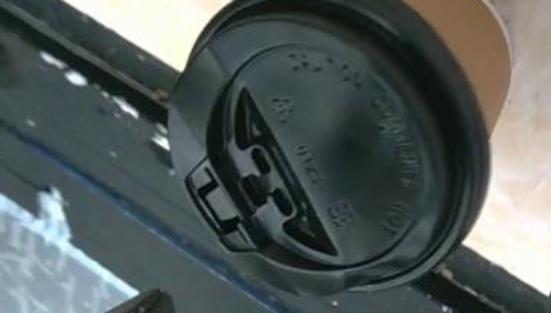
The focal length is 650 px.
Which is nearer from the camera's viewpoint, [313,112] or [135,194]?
[313,112]

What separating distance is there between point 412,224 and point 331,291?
0.117 ft

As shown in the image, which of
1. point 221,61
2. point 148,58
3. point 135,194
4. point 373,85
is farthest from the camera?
point 135,194

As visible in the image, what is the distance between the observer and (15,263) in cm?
46.0

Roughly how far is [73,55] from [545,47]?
23.9 centimetres

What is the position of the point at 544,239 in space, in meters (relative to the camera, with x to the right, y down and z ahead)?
(0.108, 0.033, 0.250)

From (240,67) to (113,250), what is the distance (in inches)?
10.12

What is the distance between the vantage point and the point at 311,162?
0.165 m

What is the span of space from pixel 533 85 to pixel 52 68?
0.813 feet

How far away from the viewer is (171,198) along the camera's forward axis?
14.02 inches

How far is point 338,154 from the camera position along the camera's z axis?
16.0cm

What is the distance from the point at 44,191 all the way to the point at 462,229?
0.308 meters

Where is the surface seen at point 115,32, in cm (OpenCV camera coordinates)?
(-7.5, -5.9, 33.3)

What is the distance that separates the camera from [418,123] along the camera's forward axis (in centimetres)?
14.6

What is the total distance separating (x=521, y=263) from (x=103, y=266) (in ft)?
0.835

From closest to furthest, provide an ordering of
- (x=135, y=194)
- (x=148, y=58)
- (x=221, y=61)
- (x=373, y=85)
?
(x=373, y=85), (x=221, y=61), (x=148, y=58), (x=135, y=194)

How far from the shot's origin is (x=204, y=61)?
171 mm

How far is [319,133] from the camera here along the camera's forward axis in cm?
16.1

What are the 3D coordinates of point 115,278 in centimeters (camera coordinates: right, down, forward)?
(-9.5, 7.4, 40.9)

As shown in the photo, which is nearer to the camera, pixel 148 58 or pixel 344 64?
pixel 344 64

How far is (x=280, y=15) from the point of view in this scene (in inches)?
6.18

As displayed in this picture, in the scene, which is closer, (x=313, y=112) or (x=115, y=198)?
(x=313, y=112)

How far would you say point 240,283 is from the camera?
14.01 inches
